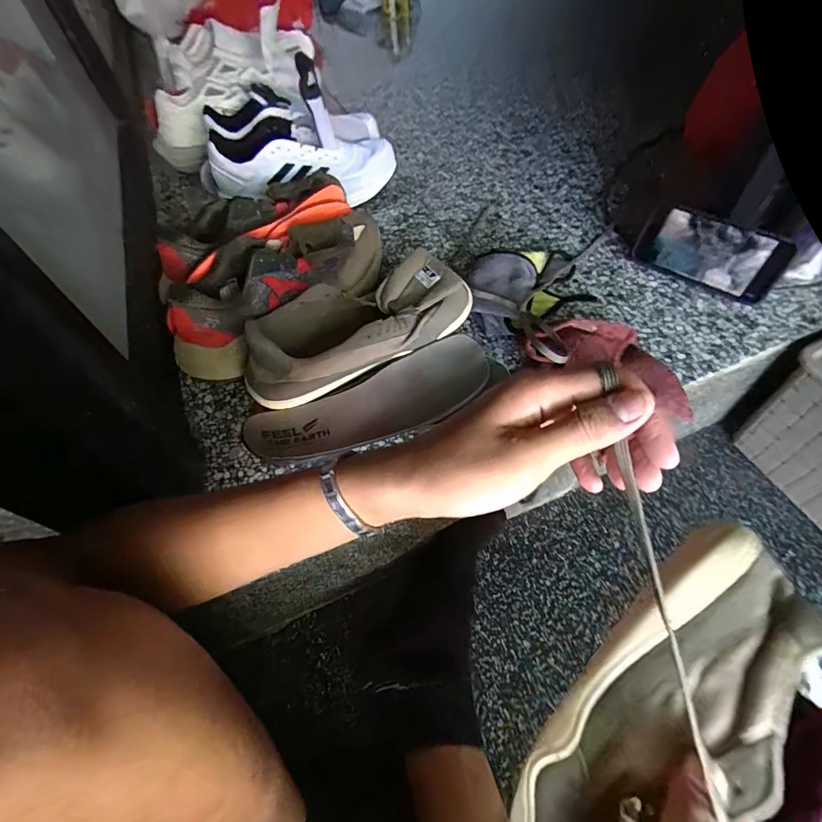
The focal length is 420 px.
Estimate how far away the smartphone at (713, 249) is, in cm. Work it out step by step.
Edge pixels: (642, 229), (781, 275)
True size across the view ≈ 18.6 cm
Size in pixels = √((781 − 642)² + (275 − 229)²) = 146 px
Depth = focal length × true size ÷ size in pixels = 420 × 18.6 ÷ 146 = 53.5 cm
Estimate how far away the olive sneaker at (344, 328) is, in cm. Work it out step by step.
Edge pixels: (245, 382), (462, 279)
True size across the view ≈ 27.9 cm
Size in pixels = √((462 − 245)² + (382 − 279)²) = 240 px
Depth = focal length × true size ÷ size in pixels = 420 × 27.9 ÷ 240 = 48.8 cm
